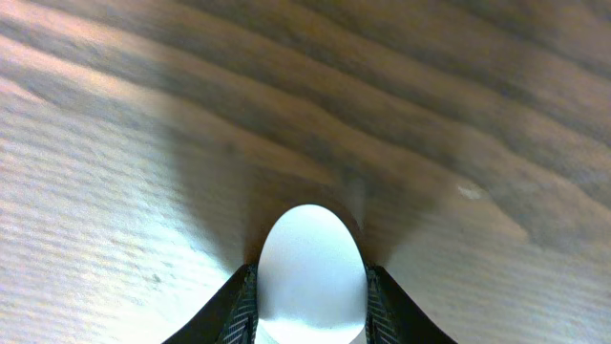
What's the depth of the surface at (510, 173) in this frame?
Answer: 85mm
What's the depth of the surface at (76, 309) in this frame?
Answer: 102mm
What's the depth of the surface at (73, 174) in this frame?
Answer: 83mm
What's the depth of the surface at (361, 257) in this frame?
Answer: 92mm
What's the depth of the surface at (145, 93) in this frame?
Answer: 75mm
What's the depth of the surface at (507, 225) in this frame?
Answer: 91mm
